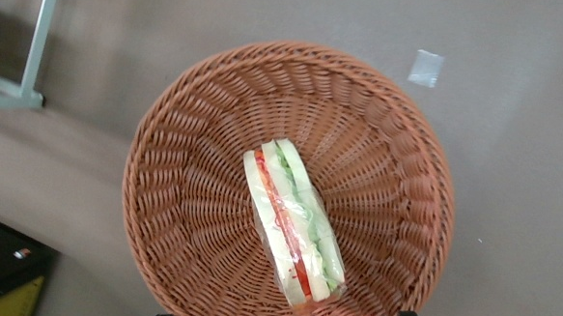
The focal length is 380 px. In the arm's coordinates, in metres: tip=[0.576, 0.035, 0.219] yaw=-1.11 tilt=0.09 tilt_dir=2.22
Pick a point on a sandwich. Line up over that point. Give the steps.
Sandwich: pixel (299, 237)
Spot straight below the gripper: (309, 218)
Error right in the picture ≈ -0.006 m
Error up in the picture ≈ -0.013 m
Picture right, in the arm's axes = (cos(yaw), sin(yaw)) = (cos(-1.11), sin(-1.11)) = (0.445, -0.896)
Picture up, in the arm's axes = (-sin(yaw), cos(yaw)) = (0.896, 0.445)
Move = error right × picture right + error up × picture up = -0.006 × (0.445, -0.896) + (-0.013) × (0.896, 0.445) = (-0.014, 0.000) m
New position = tip + move = (0.576, 0.035) + (-0.014, 0.000) = (0.562, 0.035) m
Distance to move = √((-0.014)² + 0.000²) = 0.014 m
Lined up to begin with (within 0.02 m)? 0.014 < 0.02, so yes
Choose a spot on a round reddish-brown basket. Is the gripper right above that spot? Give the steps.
Round reddish-brown basket: pixel (368, 146)
Spot straight below the gripper: (309, 218)
Error right in the picture ≈ 0.049 m
Error up in the picture ≈ 0.047 m
Picture right, in the arm's axes = (cos(yaw), sin(yaw)) = (cos(-1.11), sin(-1.11)) = (0.445, -0.896)
Picture up, in the arm's axes = (-sin(yaw), cos(yaw)) = (0.896, 0.445)
Move = error right × picture right + error up × picture up = 0.049 × (0.445, -0.896) + 0.047 × (0.896, 0.445) = (0.064, -0.023) m
New position = tip + move = (0.576, 0.035) + (0.064, -0.023) = (0.640, 0.012) m
Distance to move = √(0.064² + (-0.023)²) = 0.068 m
Lined up (within 0.02 m)? 0.068 ≥ 0.02, so no
